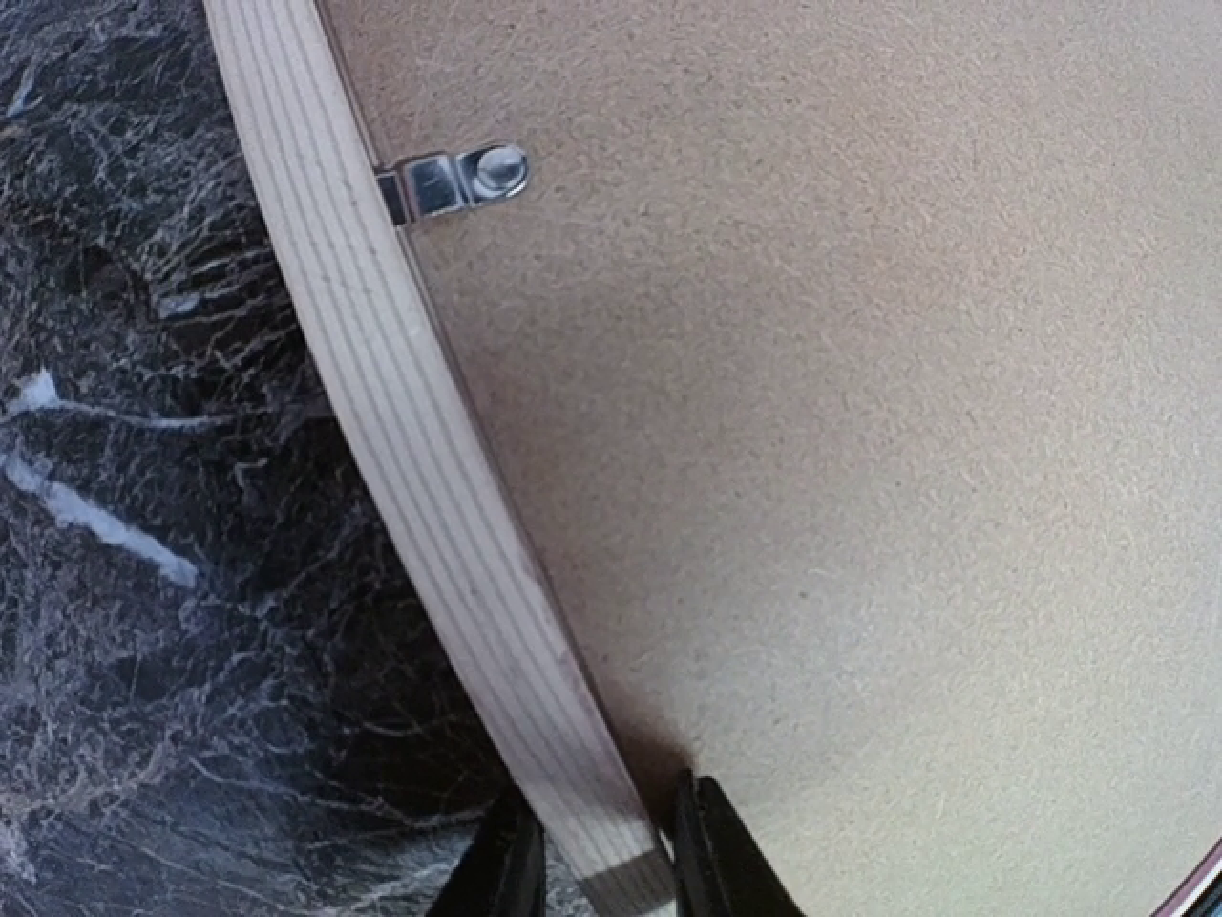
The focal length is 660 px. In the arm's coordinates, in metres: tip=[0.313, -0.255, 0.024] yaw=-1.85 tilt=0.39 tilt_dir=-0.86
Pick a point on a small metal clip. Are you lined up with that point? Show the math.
Small metal clip: pixel (430, 186)
Spot straight below the gripper: (609, 808)
Error right in the image ≈ -0.022 m
Error up in the image ≈ 0.092 m
Image right, in the arm's axes = (cos(yaw), sin(yaw)) = (cos(-1.85), sin(-1.85)) = (-0.276, -0.961)
Image up, in the arm's axes = (-sin(yaw), cos(yaw)) = (0.961, -0.276)
Move = error right * image right + error up * image up = -0.022 * (-0.276, -0.961) + 0.092 * (0.961, -0.276) = (0.094, -0.004) m
New position = tip + move = (0.313, -0.255) + (0.094, -0.004) = (0.407, -0.259) m
Distance to move = sqrt(0.094^2 + (-0.004)^2) = 0.094 m
Lined up (within 0.02 m)? 0.094 >= 0.02, so no
